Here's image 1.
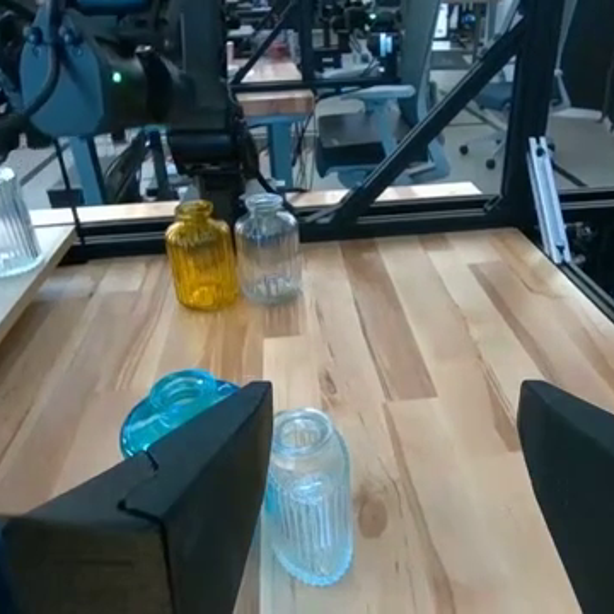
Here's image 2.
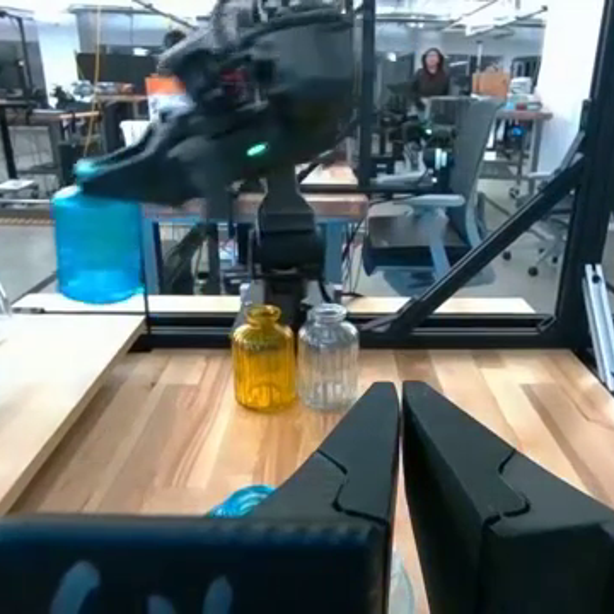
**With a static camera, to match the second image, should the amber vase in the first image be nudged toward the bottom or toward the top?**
toward the bottom

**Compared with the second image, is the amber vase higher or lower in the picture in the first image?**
higher

